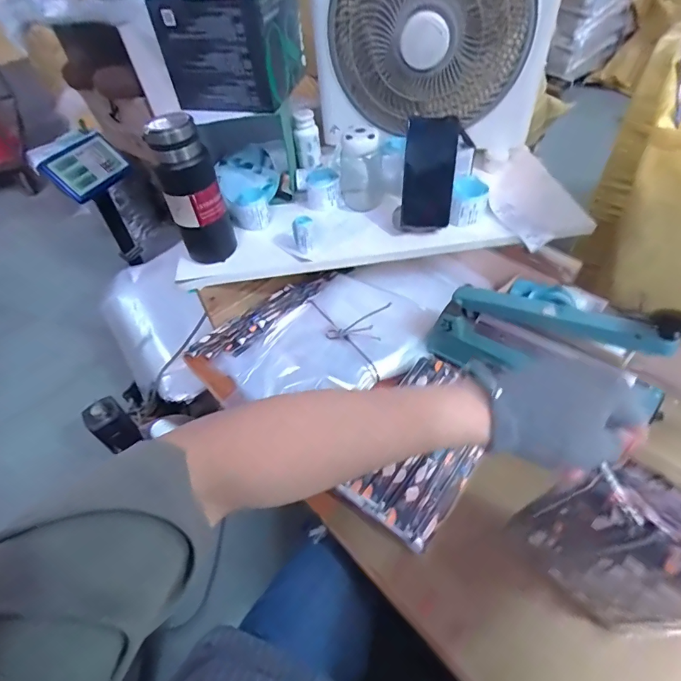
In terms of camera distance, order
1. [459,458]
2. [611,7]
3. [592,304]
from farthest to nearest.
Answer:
[611,7]
[592,304]
[459,458]

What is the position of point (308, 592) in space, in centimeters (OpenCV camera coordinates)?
(-4.0, 31.9, 54.2)

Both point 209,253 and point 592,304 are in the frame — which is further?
point 209,253

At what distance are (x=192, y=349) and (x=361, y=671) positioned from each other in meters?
0.520

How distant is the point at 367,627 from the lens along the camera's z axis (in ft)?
1.768

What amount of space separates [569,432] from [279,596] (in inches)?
17.39

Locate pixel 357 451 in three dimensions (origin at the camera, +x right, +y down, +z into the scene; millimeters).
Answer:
(11, 75, 287)

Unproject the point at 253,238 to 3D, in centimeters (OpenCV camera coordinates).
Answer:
(-14.8, -17.4, 73.1)

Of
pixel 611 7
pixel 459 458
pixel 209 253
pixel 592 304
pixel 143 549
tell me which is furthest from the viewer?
pixel 611 7

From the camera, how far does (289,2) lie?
2.189 ft

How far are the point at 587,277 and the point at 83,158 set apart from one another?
1.486 meters

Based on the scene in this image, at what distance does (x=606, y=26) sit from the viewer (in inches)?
83.71

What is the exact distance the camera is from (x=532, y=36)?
67.4 centimetres

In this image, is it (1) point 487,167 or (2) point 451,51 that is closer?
(2) point 451,51

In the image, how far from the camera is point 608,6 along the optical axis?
201.1 cm

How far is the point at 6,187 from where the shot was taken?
1886 mm

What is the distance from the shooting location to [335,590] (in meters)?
0.544

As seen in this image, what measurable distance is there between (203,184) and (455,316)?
1.389 ft

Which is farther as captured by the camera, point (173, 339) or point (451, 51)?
point (173, 339)

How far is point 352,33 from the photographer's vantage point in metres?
0.728

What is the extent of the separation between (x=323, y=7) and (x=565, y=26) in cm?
190.4

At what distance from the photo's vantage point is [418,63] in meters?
0.713

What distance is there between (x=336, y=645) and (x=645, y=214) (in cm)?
69.6
